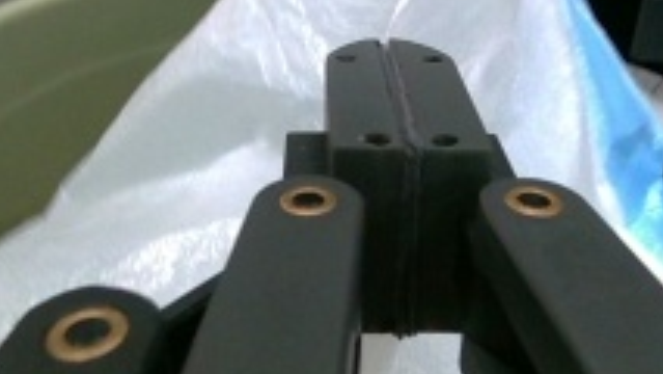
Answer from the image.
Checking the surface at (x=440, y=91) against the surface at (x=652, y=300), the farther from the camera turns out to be the surface at (x=440, y=91).
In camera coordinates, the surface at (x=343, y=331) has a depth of six centimetres.
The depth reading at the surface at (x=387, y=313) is nine centimetres.
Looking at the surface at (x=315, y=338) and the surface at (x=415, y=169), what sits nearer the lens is the surface at (x=315, y=338).
